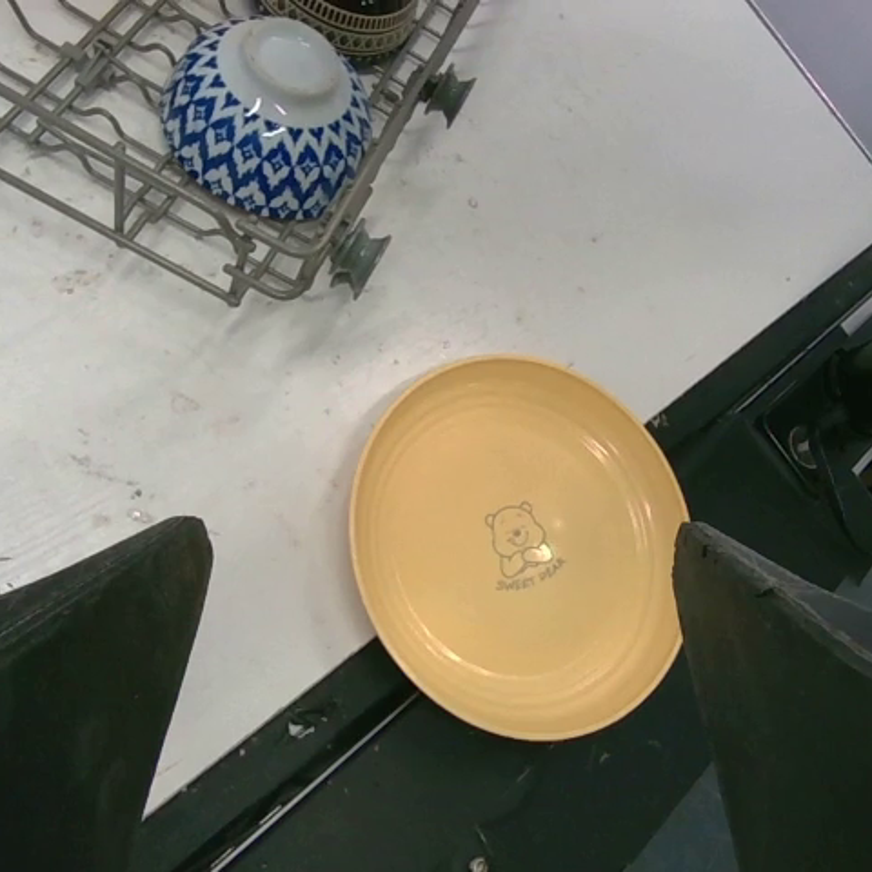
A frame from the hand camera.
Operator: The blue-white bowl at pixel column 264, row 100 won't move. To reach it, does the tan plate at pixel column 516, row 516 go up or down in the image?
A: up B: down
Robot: A: up
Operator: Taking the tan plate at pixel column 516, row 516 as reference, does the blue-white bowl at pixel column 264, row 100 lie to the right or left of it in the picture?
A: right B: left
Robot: B: left
